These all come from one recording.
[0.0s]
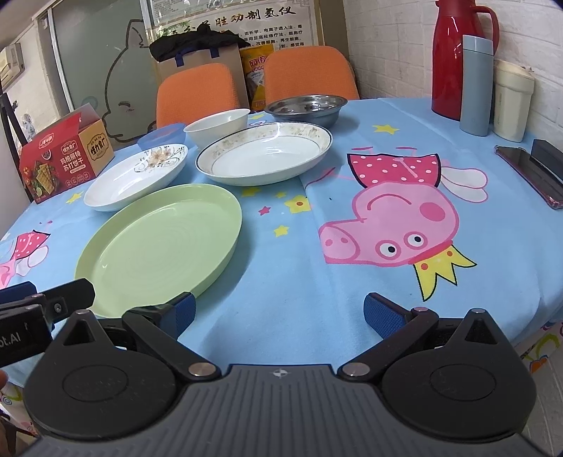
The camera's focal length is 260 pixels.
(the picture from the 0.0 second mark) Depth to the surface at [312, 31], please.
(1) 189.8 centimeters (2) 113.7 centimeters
2
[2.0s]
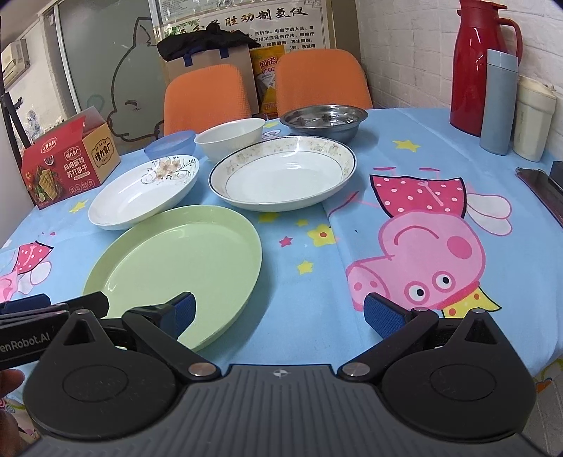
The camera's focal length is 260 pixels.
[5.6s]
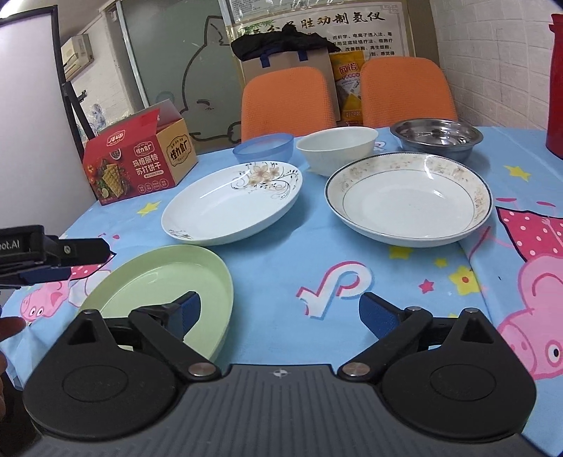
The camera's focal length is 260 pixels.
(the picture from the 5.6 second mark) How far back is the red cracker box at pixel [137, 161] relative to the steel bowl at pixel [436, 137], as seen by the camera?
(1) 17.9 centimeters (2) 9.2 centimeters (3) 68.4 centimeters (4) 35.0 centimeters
2
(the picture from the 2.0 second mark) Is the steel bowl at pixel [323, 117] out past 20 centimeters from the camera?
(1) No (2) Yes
2
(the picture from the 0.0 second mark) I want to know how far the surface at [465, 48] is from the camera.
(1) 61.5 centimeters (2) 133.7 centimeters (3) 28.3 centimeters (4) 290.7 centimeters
3
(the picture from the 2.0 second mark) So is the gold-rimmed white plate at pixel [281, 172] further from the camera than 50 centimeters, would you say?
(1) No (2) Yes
1
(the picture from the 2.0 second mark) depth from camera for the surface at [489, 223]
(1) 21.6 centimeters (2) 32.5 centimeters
1
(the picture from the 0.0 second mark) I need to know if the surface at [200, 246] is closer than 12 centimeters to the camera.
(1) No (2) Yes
1
